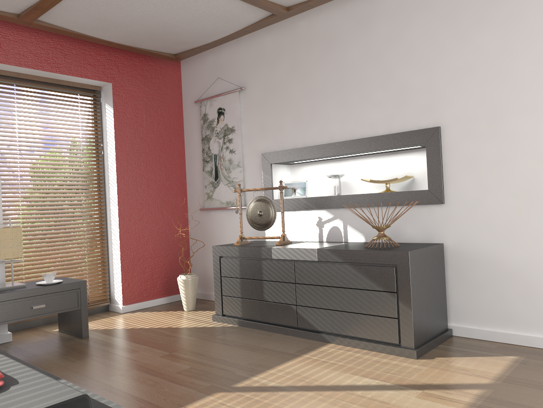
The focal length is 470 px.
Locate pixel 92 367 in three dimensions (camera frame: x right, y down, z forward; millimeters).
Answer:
(-1060, 969, 2786)

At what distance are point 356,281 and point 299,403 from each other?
0.97m

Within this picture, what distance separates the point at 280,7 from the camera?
3492 mm

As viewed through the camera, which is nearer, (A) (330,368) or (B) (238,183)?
(A) (330,368)

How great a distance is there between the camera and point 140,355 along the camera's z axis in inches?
117

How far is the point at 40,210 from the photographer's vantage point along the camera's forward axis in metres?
3.95

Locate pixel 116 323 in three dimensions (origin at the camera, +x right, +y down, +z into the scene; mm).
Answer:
(-1280, 987, 3880)

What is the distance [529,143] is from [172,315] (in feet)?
9.90

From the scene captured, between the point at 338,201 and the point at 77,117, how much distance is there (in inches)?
97.1

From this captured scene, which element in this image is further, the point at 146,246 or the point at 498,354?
the point at 146,246

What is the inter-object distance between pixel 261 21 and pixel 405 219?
1914 mm

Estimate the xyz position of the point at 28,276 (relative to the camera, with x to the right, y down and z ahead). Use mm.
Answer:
(-2005, 597, 3878)

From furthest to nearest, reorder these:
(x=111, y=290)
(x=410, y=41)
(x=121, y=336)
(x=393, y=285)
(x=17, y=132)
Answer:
1. (x=111, y=290)
2. (x=17, y=132)
3. (x=121, y=336)
4. (x=410, y=41)
5. (x=393, y=285)

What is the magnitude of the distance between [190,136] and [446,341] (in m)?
3.12

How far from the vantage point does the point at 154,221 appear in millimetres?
4591

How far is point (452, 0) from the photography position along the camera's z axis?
9.93 feet

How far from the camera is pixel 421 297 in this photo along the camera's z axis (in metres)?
2.77

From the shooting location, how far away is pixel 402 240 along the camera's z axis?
3305mm

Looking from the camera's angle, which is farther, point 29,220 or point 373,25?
point 29,220

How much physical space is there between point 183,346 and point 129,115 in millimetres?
2331

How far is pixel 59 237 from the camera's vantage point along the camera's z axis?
406 cm

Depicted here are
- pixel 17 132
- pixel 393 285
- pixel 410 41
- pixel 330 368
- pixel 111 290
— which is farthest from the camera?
pixel 111 290

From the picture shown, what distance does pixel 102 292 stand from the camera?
172 inches
